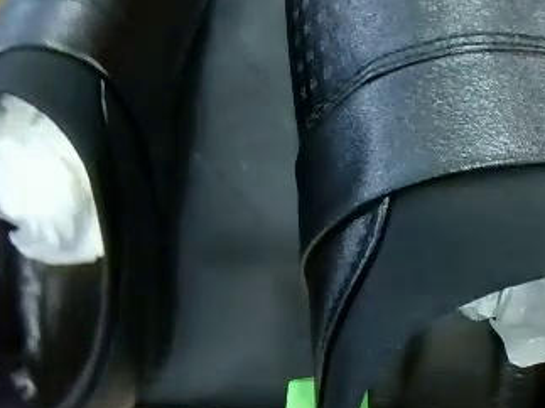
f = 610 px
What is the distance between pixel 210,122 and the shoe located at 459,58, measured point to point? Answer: roughly 0.155 metres
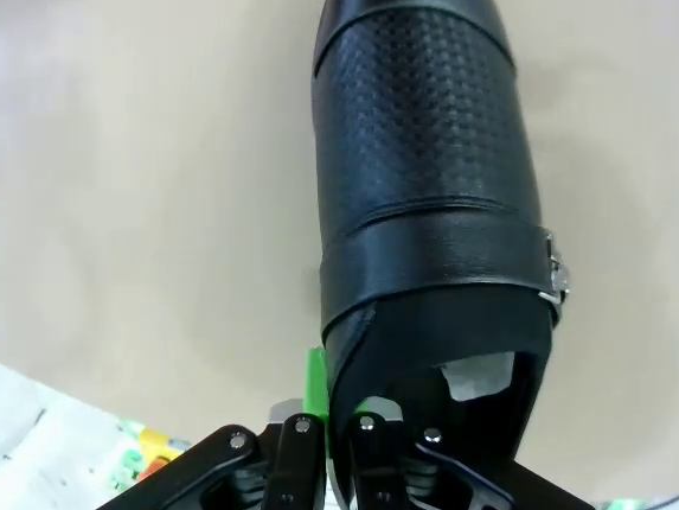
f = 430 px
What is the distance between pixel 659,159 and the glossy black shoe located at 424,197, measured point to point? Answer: roughly 0.158 metres
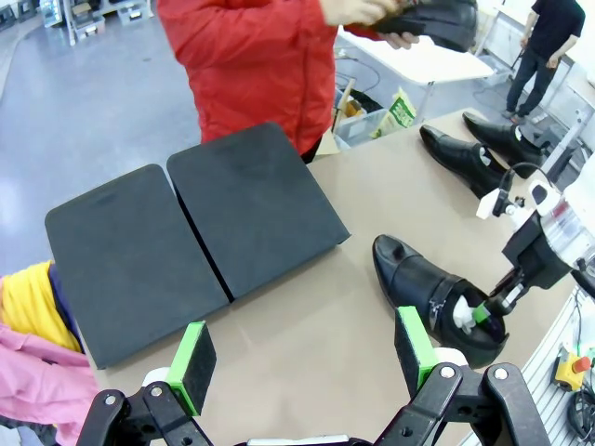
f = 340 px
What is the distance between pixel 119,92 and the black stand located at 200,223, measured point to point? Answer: roughly 2.429 metres
